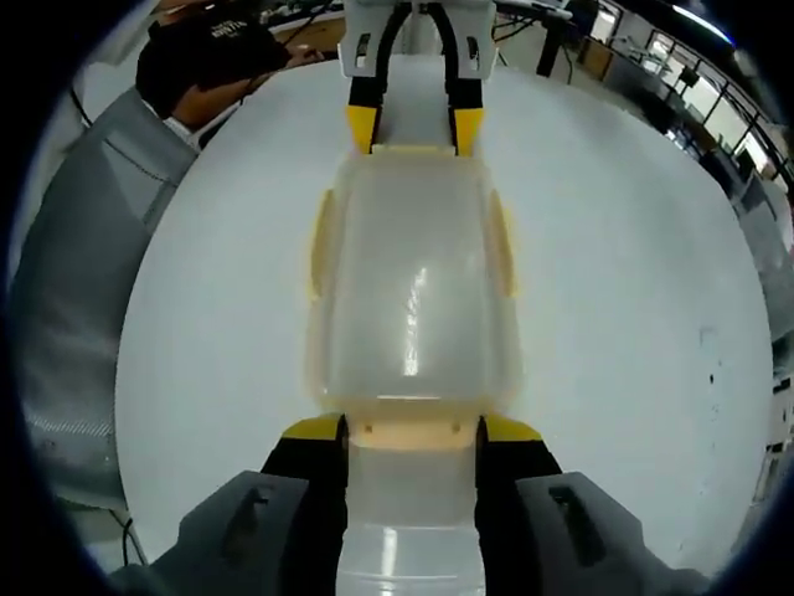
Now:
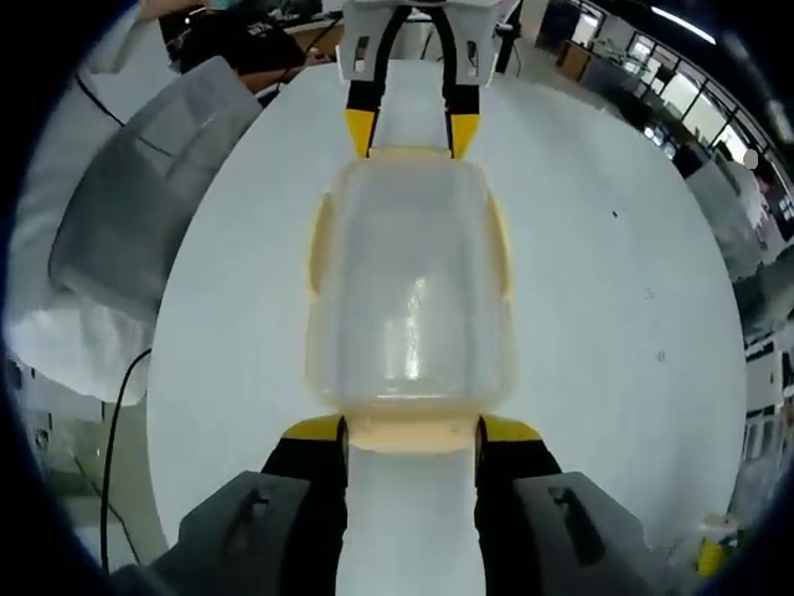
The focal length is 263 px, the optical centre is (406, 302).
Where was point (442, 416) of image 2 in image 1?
moved
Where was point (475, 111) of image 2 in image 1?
moved
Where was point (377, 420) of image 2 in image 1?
moved
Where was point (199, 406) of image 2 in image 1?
out of view
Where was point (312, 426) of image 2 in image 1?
on the gripper
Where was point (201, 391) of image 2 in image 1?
out of view
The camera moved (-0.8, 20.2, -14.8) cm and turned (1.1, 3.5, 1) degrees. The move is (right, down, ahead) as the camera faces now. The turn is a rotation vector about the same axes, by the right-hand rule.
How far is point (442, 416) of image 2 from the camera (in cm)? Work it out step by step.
Same point in image 1: it moved, so can't triangulate
Depth by eye ≈ 11.3 cm
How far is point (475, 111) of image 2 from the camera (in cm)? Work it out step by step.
Same point in image 1: it moved, so can't triangulate
Depth by eye ≈ 13.9 cm
